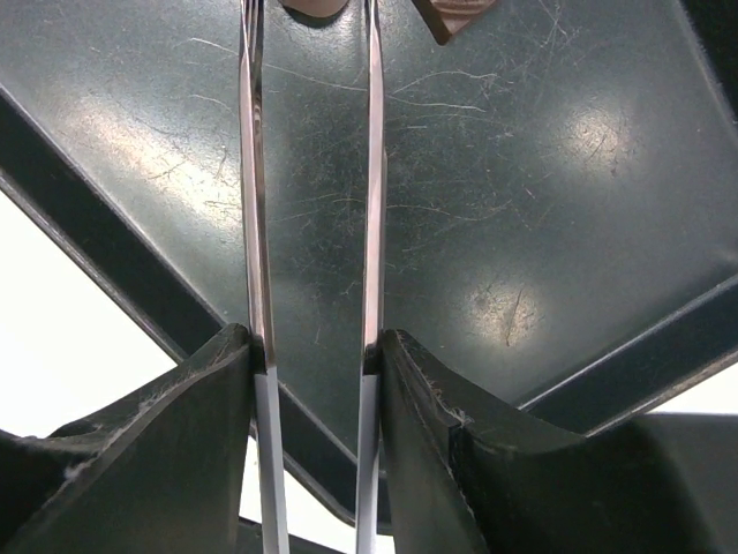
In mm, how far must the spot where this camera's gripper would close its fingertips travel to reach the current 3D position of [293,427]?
97

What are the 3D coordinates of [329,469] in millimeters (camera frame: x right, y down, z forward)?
(-19, 90, 235)

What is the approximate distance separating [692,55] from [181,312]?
0.711 feet

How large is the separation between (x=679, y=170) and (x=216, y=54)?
0.603ft

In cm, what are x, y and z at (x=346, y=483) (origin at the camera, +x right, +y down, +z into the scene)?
(-1.1, 9.9, 24.0)

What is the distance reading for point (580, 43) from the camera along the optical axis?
18.6cm

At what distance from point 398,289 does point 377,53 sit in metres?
0.093

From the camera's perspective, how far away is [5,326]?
21.0 cm

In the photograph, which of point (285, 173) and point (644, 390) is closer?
point (285, 173)

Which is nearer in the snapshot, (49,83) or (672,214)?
(49,83)

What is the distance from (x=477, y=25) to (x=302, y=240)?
0.102 meters

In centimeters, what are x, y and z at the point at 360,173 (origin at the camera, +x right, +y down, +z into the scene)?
(-0.4, -4.0, 19.7)

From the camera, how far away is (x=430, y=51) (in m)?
0.183

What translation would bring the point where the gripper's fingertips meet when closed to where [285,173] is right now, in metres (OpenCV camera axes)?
(-0.017, -0.058, 0.046)

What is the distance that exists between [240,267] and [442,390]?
0.441 feet

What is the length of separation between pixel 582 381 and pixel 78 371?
0.764 ft

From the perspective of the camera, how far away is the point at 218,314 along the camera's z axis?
0.703 ft

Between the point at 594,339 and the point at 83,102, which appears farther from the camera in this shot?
the point at 594,339

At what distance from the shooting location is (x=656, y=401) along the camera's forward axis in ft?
0.716

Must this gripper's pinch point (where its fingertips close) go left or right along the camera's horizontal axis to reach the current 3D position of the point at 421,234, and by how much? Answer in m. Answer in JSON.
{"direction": "right", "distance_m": 0.037}

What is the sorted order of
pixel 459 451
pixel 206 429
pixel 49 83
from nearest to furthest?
pixel 459 451 < pixel 206 429 < pixel 49 83

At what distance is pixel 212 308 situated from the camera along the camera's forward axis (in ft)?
0.699

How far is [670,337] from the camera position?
228mm

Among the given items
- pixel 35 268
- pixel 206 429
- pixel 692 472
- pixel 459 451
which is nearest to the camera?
pixel 692 472

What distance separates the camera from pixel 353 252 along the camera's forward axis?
0.209 m

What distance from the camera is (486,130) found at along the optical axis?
0.195 metres

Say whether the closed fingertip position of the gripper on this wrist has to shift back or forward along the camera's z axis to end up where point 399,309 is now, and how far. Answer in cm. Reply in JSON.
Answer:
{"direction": "forward", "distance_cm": 7.2}
